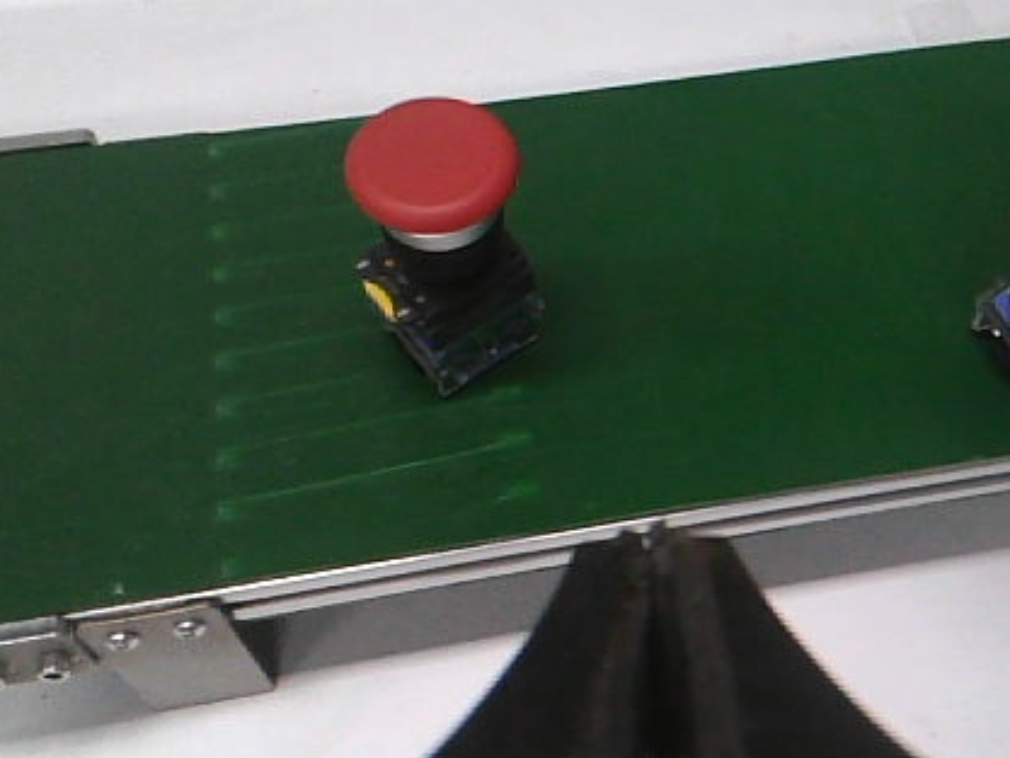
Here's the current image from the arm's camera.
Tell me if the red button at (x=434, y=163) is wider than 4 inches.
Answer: No.
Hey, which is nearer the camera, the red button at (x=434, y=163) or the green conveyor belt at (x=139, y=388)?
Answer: Looks like the red button.
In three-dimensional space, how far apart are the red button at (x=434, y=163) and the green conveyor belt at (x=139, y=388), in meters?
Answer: Looks like 0.116 meters.
